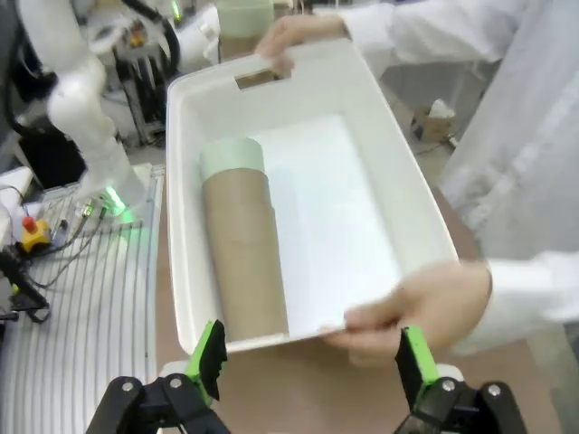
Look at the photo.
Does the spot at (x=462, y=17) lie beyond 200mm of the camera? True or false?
true
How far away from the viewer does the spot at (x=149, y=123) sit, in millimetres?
approx. 2358mm
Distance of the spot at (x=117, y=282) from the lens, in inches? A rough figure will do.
approx. 27in
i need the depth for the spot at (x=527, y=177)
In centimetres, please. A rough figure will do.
approx. 43cm
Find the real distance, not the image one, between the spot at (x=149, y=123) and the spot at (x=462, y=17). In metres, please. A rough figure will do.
approx. 2.48m
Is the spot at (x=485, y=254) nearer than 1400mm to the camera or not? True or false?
true
